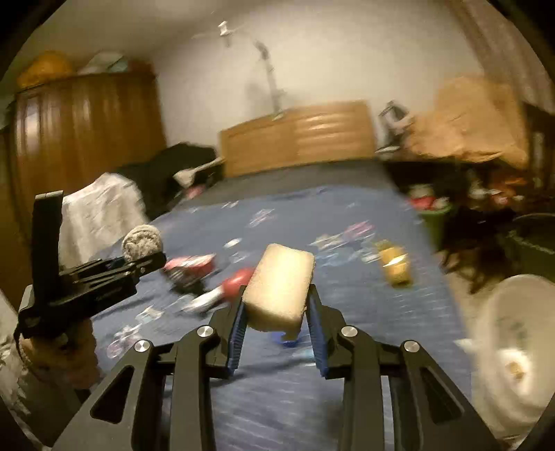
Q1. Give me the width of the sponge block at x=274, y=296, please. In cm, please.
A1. Around 3.2 cm across.

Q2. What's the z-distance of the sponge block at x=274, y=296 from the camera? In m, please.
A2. Roughly 0.109 m from the viewpoint.

